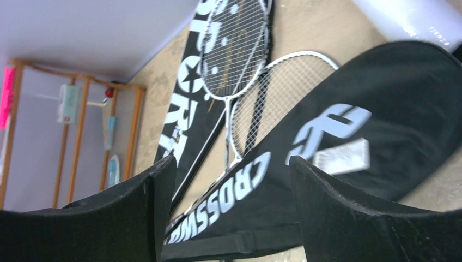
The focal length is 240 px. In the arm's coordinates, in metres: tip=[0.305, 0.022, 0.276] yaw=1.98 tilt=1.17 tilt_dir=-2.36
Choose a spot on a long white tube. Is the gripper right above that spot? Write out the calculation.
Long white tube: pixel (422, 20)
Spot straight below the gripper: (353, 163)
Gap right in the image ~ 0.099 m
Gap up in the image ~ 0.157 m
Image right, in the arm's axes = (cos(yaw), sin(yaw)) = (cos(1.98), sin(1.98)) = (-0.398, 0.917)
Image up, in the arm's axes = (-sin(yaw), cos(yaw)) = (-0.917, -0.398)
Move = gap right * image right + gap up * image up = 0.099 * (-0.398, 0.917) + 0.157 * (-0.917, -0.398) = (-0.183, 0.028) m
Goal = tip + move = (0.305, 0.022) + (-0.183, 0.028) = (0.122, 0.050) m
Distance to move = sqrt((-0.183)**2 + 0.028**2) = 0.185 m
Lined up (within 0.02 m)? 0.185 >= 0.02, so no
